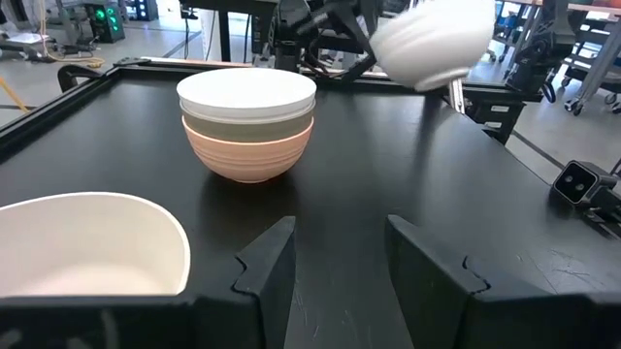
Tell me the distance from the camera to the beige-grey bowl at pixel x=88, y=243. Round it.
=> Approx. 25 centimetres
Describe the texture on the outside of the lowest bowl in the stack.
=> Fine horizontal ridges
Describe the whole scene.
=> A black tabletop holds a stack of bowls, with part of a cream-coloured bowl at the left edge and dark gripper jaws along the bottom. Another robot arm holds a white bowl tilted above the table. Behind it is a workspace with a light floor, cables and other equipment.
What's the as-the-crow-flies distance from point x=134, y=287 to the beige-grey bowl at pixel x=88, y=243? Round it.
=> Approx. 5 centimetres
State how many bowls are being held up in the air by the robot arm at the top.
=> The robot arm is holding one bowl.
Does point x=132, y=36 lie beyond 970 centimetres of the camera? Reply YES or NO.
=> NO
